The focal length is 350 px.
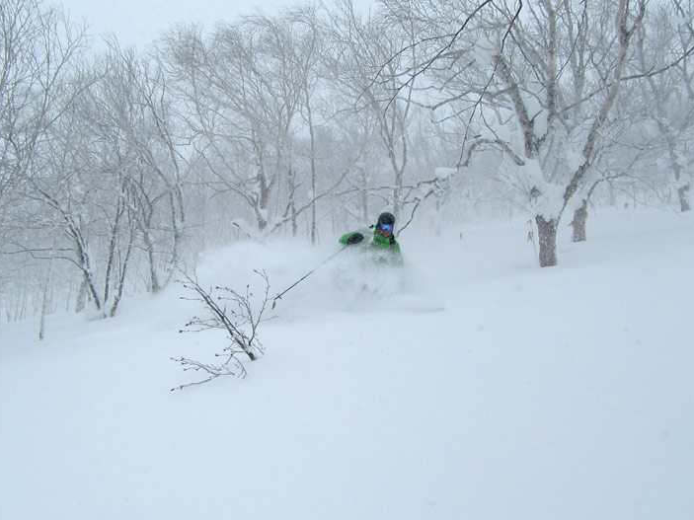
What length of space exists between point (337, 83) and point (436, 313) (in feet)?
34.9

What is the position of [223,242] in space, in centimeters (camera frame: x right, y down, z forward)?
(-1141, -166, 3287)

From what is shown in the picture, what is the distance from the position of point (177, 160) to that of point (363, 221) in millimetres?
9208

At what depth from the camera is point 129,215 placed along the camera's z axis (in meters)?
12.7

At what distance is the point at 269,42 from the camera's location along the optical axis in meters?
12.7

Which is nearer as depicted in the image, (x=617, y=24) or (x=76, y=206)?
(x=617, y=24)

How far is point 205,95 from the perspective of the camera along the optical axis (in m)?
12.5

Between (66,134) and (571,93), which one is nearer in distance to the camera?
(66,134)

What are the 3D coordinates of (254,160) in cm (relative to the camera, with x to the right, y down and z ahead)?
(-369, -398, 1412)

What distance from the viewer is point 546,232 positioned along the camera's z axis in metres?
7.55

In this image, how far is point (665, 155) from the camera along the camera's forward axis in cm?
1727

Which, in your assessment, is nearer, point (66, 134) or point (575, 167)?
point (575, 167)

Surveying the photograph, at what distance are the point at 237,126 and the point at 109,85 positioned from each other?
13.3 feet

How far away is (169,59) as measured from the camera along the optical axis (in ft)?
40.9

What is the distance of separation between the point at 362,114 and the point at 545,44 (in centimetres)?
896

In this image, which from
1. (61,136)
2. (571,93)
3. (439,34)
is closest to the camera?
(439,34)

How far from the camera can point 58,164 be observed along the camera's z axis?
34.1 ft

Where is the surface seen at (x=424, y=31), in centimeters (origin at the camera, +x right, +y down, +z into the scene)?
(154, -459, 708)

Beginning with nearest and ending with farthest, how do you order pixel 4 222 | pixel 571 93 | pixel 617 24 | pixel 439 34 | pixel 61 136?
1. pixel 617 24
2. pixel 439 34
3. pixel 4 222
4. pixel 61 136
5. pixel 571 93

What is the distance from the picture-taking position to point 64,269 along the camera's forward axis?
25125 millimetres

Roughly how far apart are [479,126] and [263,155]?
307 inches

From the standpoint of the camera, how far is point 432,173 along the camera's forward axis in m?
31.0

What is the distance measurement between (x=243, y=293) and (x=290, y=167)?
10075mm
